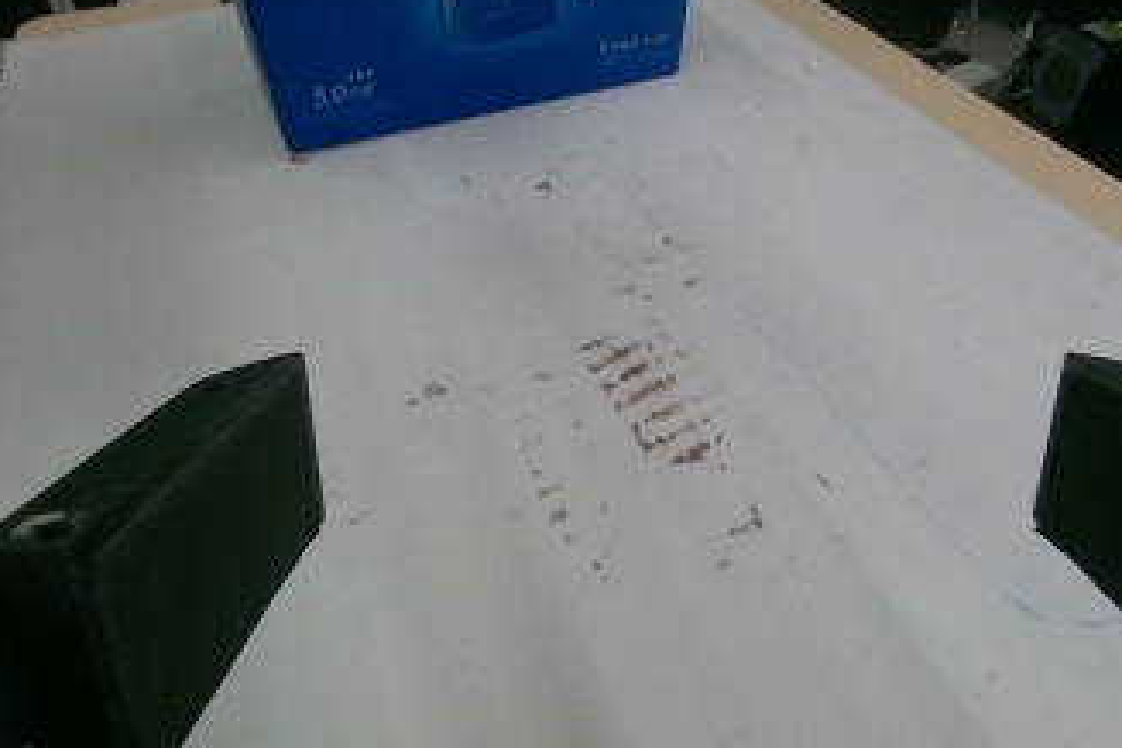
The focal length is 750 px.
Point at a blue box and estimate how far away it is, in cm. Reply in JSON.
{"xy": [420, 22], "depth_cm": 38.6}
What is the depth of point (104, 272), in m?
0.33
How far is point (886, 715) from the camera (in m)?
0.21
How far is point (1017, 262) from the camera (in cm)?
36.0
